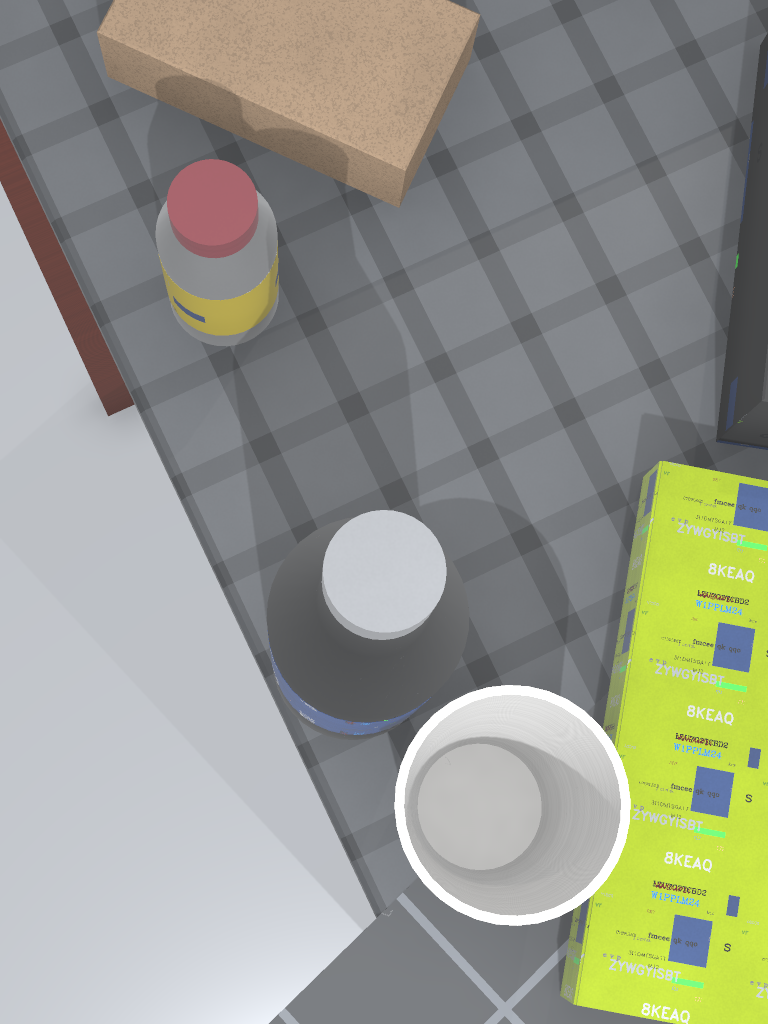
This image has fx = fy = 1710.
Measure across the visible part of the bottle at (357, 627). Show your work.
Actual size ≈ 5.9 cm
Endpoints: (271, 652), (466, 597)
Size in the image = √((466 − 271)² + (652 − 597)²) = 203 px
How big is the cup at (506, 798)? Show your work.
Actual size ≈ 7.4 cm
Endpoints: (428, 720), (597, 889)
Size in the image = √((597 − 428)² + (889 − 720)²) = 239 px
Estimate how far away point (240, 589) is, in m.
0.644
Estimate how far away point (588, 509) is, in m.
0.656
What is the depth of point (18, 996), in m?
1.431
